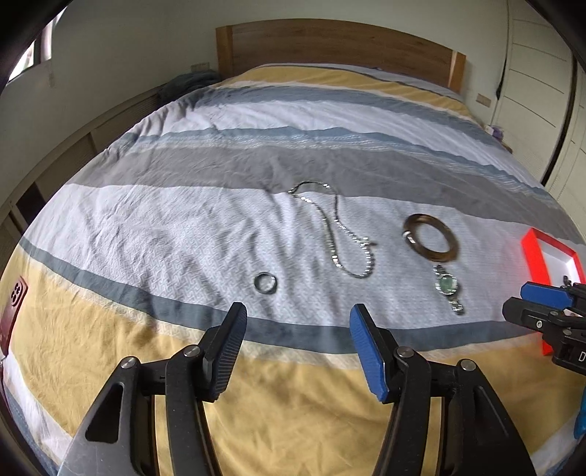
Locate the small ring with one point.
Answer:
(266, 283)

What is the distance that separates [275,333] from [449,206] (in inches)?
12.06

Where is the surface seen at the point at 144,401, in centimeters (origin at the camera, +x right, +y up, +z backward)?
(-4.7, -4.7, -4.5)

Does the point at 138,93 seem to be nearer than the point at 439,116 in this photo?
No

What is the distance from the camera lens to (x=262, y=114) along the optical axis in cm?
54.6

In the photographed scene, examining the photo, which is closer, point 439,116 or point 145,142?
point 145,142

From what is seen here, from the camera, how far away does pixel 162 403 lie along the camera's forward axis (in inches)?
4.94

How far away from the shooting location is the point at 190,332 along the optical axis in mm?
170

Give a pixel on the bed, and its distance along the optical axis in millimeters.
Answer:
[146, 227], 248 millimeters

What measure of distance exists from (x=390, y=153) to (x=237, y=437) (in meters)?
0.468

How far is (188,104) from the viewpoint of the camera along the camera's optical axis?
72.2 cm

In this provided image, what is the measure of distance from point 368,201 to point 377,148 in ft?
0.607

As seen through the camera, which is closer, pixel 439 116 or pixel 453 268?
pixel 453 268

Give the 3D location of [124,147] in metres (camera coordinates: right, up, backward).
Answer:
(-0.490, 0.290, -0.447)

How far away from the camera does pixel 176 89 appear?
3.683 ft

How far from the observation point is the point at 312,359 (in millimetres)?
163

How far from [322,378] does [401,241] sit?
172 millimetres

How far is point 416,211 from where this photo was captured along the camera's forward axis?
277mm

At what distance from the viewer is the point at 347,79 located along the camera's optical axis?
942 millimetres

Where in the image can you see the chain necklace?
(340,234)
